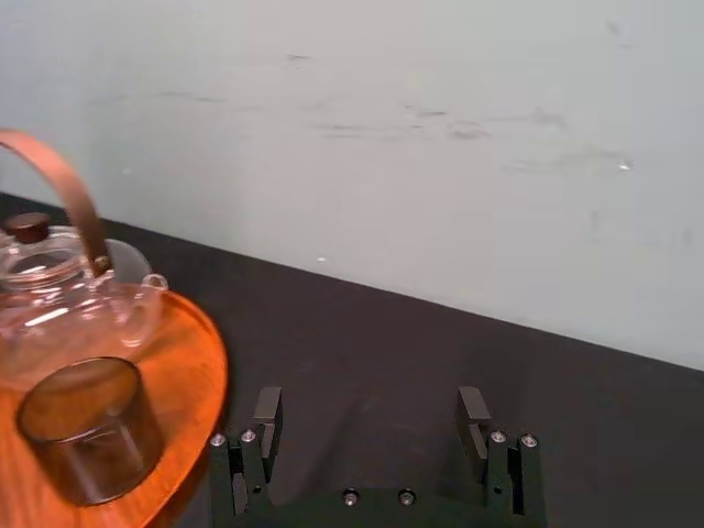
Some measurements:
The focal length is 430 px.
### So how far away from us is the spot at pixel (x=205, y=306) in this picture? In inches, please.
17.4in.

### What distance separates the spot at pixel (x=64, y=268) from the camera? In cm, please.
It's roughly 31.7cm from the lens.

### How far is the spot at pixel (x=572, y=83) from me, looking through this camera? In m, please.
It's roughly 0.305m from the lens.

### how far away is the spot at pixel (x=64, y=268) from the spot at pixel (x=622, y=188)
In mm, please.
Straight line: 420mm.

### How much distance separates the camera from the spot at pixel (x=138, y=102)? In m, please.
I'd estimate 0.501m.

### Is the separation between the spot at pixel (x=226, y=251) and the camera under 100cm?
Yep

